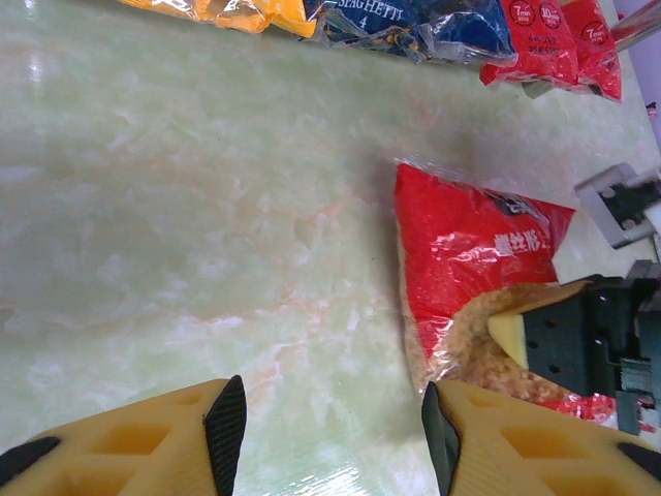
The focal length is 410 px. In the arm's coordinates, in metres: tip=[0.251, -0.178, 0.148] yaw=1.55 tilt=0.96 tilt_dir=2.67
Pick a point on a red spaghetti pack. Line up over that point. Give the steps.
Red spaghetti pack: at (542, 40)
Where the gripper would land: (194, 375)
Gap right in the picture ≈ 0.189 m
Gap up in the picture ≈ 0.227 m
Picture right, in the arm's axes = (cos(yaw), sin(yaw)) = (cos(1.55), sin(1.55)) = (0.021, 1.000)
Picture up, in the arm's axes = (-sin(yaw), cos(yaw)) = (-1.000, 0.021)
Move = gap right · picture right + gap up · picture up = 0.189 · (0.021, 1.000) + 0.227 · (-1.000, 0.021) = (-0.223, 0.194) m
Target = tip + move = (0.251, -0.178) + (-0.223, 0.194) = (0.028, 0.016) m
Length of the move = √((-0.223)² + 0.194²) = 0.296 m
Lined up before the move (within 0.02 m)? 0.296 ≥ 0.02, so no
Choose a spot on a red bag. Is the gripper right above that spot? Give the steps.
Red bag: at (600, 74)
Where the gripper would land: (194, 375)
Gap right in the picture ≈ 0.279 m
Gap up in the picture ≈ 0.242 m
Picture right, in the arm's axes = (cos(yaw), sin(yaw)) = (cos(1.55), sin(1.55)) = (0.021, 1.000)
Picture up, in the arm's axes = (-sin(yaw), cos(yaw)) = (-1.000, 0.021)
Move = gap right · picture right + gap up · picture up = 0.279 · (0.021, 1.000) + 0.242 · (-1.000, 0.021) = (-0.236, 0.284) m
Target = tip + move = (0.251, -0.178) + (-0.236, 0.284) = (0.015, 0.106) m
Length of the move = √((-0.236)² + 0.284²) = 0.369 m
Lined up (within 0.02 m)? 0.369 ≥ 0.02, so no
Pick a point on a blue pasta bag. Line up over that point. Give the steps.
Blue pasta bag: at (460, 30)
Where the gripper would land: (194, 375)
Gap right in the picture ≈ 0.107 m
Gap up in the picture ≈ 0.195 m
Picture right, in the arm's axes = (cos(yaw), sin(yaw)) = (cos(1.55), sin(1.55)) = (0.021, 1.000)
Picture up, in the arm's axes = (-sin(yaw), cos(yaw)) = (-1.000, 0.021)
Move = gap right · picture right + gap up · picture up = 0.107 · (0.021, 1.000) + 0.195 · (-1.000, 0.021) = (-0.193, 0.111) m
Target = tip + move = (0.251, -0.178) + (-0.193, 0.111) = (0.058, -0.067) m
Length of the move = √((-0.193)² + 0.111²) = 0.223 m
Lined up before the move (within 0.02 m)? 0.223 ≥ 0.02, so no
